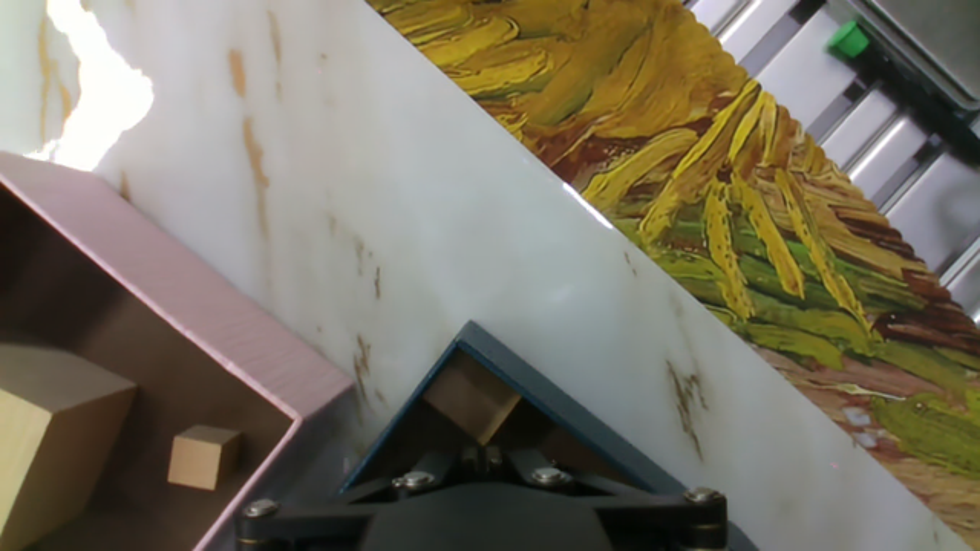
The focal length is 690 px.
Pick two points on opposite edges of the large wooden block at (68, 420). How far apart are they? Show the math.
True size ~ 6.7 cm
Endpoints: (68, 354), (68, 519)
Size in the image = 519 - 354 = 165 px
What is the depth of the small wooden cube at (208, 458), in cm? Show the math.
True size ~ 2.5 cm
Endpoints: (171, 452), (236, 463)
Size in the image = sqrt((236 - 171)**2 + (463 - 452)**2) = 66 px
Distance from the camera = focal length * true size / size in the image = 690 * 2.5 / 66 = 26.1 cm
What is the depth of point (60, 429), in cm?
24.7
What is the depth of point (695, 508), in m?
0.117
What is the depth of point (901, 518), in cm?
29.0
